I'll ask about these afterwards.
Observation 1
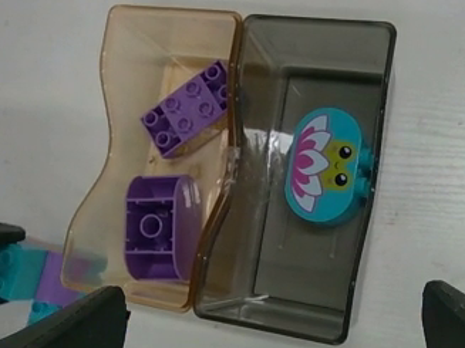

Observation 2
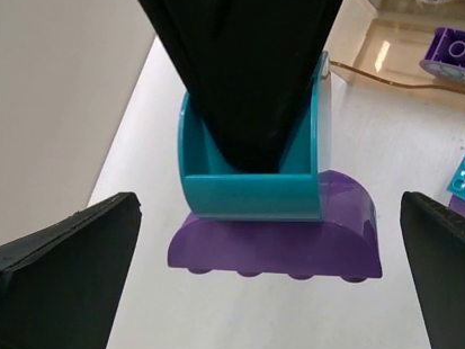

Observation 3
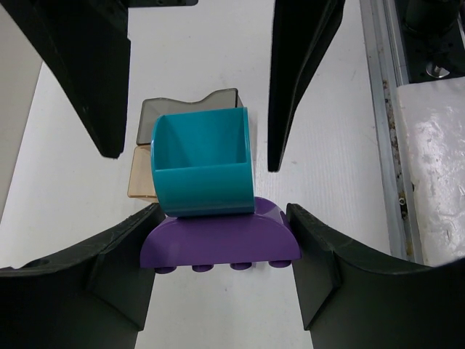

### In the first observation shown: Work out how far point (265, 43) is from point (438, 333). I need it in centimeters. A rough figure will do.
23cm.

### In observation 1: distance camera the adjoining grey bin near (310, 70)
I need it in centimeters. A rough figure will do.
35cm.

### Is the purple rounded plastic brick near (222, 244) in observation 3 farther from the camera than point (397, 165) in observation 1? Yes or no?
No.

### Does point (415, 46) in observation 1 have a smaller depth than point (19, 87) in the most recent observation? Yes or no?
Yes.

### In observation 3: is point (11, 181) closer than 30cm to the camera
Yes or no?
No.

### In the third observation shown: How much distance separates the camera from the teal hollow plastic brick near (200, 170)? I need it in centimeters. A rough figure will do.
9cm.

